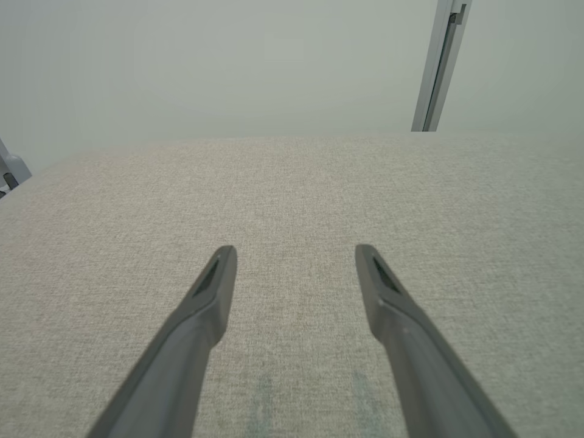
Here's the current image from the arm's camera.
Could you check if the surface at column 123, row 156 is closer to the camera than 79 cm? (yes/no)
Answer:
Yes
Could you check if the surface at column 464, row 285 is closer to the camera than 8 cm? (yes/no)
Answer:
No
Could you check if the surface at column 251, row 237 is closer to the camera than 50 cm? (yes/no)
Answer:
Yes
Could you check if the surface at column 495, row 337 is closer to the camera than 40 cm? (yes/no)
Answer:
Yes
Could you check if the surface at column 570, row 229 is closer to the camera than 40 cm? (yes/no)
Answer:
Yes
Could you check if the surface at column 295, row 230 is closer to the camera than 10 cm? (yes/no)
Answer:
No
